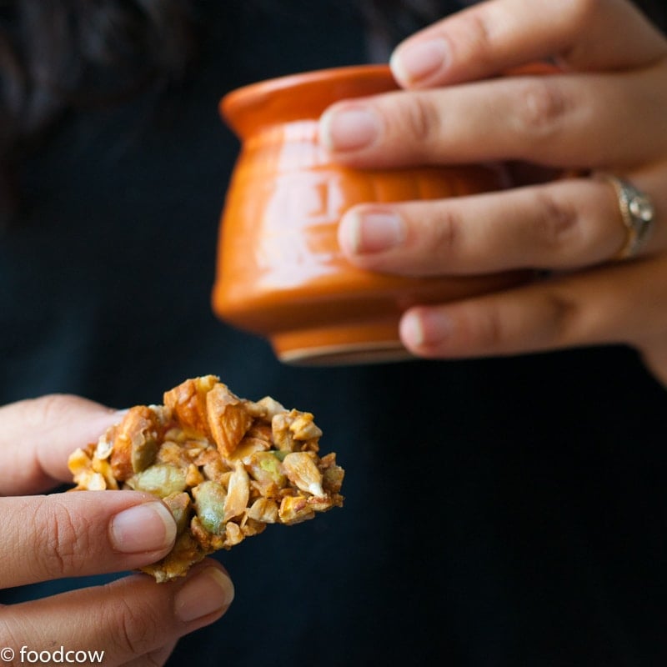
What is the longest dimension of the nut and seed brittle @ <213, 468> (inches)? Tell me briefly.
The longest side of the nut and seed brittle @ <213, 468> is approximately 1.9 in.
i need the depth for the ring on finger @ <633, 215>
(in inches) Tell me briefly.
From where the picture was taken, the ring on finger @ <633, 215> is about 10.3 in away.
Not the length, the width: how wide is the chopped nut @ <227, 418> (inches)? Tell me briefly.
The chopped nut @ <227, 418> is roughly 0.3 in across.
open gripper how much for the orange ceramic cup (inches)? Tell me briefly.
To grasp the orange ceramic cup, the gripper must open about 2.3 in.
